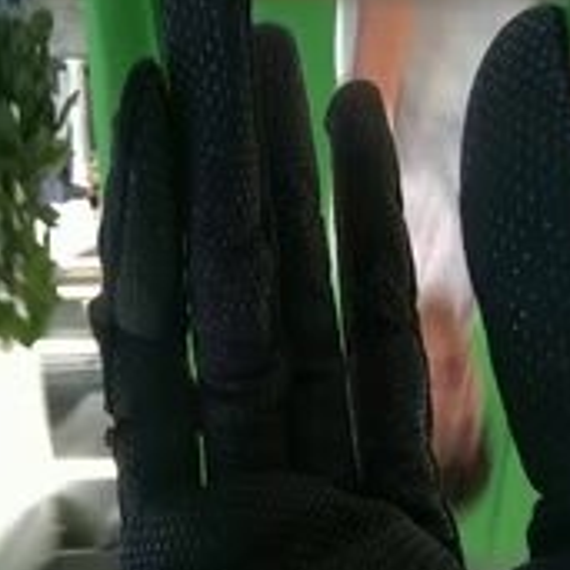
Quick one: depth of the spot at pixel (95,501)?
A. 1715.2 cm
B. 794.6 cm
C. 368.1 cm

C. 368.1 cm

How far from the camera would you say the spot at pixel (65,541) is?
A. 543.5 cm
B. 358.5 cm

B. 358.5 cm

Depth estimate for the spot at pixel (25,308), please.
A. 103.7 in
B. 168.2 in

A. 103.7 in

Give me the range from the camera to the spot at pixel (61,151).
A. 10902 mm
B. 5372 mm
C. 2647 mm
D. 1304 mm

C. 2647 mm

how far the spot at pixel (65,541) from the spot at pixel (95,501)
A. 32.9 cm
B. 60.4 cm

A. 32.9 cm

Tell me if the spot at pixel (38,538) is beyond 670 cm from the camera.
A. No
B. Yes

A. No

